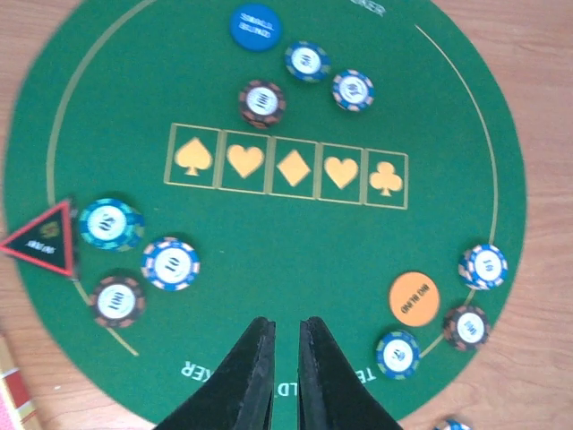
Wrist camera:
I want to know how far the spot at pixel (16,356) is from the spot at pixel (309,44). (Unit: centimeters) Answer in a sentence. The distance from the spot at pixel (16,356) to the spot at pixel (309,44) is 36.3 cm.
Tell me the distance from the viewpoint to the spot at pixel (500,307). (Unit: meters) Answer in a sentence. From the lens, the spot at pixel (500,307) is about 0.339 m away.
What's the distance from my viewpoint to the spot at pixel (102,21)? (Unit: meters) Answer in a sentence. Along the camera's viewing axis, the spot at pixel (102,21) is 0.315 m out.
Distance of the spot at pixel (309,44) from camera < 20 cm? Nope.
